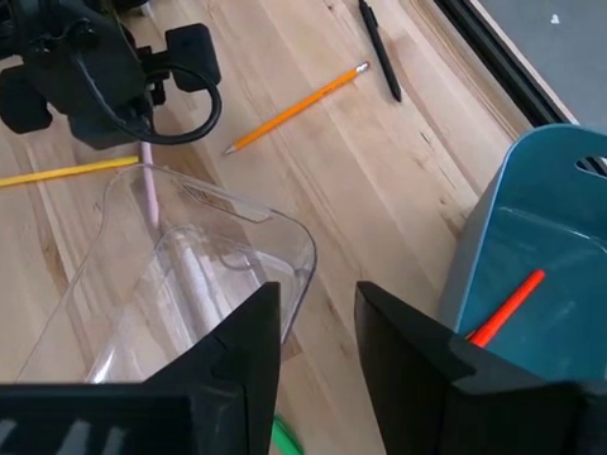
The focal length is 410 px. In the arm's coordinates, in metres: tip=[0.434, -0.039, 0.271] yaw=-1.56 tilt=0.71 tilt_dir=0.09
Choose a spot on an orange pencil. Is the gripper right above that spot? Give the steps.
Orange pencil: at (349, 75)
Going straight down, the gripper lands at: (317, 354)
Offset right in the image ≈ 0.043 m
Offset up in the image ≈ 0.298 m
Image right, in the arm's axes = (cos(yaw), sin(yaw)) = (cos(-1.56), sin(-1.56)) = (0.011, -1.000)
Image up, in the arm's axes = (-sin(yaw), cos(yaw)) = (1.000, 0.011)
Move = offset right × image right + offset up × image up = 0.043 × (0.011, -1.000) + 0.298 × (1.000, 0.011) = (0.298, -0.040) m
New position = tip + move = (0.434, -0.039) + (0.298, -0.040) = (0.732, -0.079) m
Distance to move = √(0.298² + (-0.040)²) = 0.301 m
Lined up (within 0.02 m)? 0.301 ≥ 0.02, so no
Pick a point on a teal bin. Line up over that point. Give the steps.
Teal bin: at (563, 221)
Going straight down, the gripper lands at: (317, 354)
Offset right in the image ≈ 0.238 m
Offset up in the image ≈ 0.120 m
Image right, in the arm's axes = (cos(yaw), sin(yaw)) = (cos(-1.56), sin(-1.56)) = (0.011, -1.000)
Image up, in the arm's axes = (-sin(yaw), cos(yaw)) = (1.000, 0.011)
Move = offset right × image right + offset up × image up = 0.238 × (0.011, -1.000) + 0.120 × (1.000, 0.011) = (0.123, -0.237) m
New position = tip + move = (0.434, -0.039) + (0.123, -0.237) = (0.557, -0.276) m
Distance to move = √(0.123² + (-0.237)²) = 0.267 m
Lined up before moving (within 0.02 m)? 0.267 ≥ 0.02, so no
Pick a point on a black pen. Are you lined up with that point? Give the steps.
Black pen: at (386, 70)
Going straight down, the gripper lands at: (317, 354)
Offset right in the image ≈ 0.084 m
Offset up in the image ≈ 0.303 m
Image right, in the arm's axes = (cos(yaw), sin(yaw)) = (cos(-1.56), sin(-1.56)) = (0.011, -1.000)
Image up, in the arm's axes = (-sin(yaw), cos(yaw)) = (1.000, 0.011)
Move = offset right × image right + offset up × image up = 0.084 × (0.011, -1.000) + 0.303 × (1.000, 0.011) = (0.304, -0.081) m
New position = tip + move = (0.434, -0.039) + (0.304, -0.081) = (0.738, -0.120) m
Distance to move = √(0.304² + (-0.081)²) = 0.315 m
Lined up (within 0.02 m)? 0.315 ≥ 0.02, so no
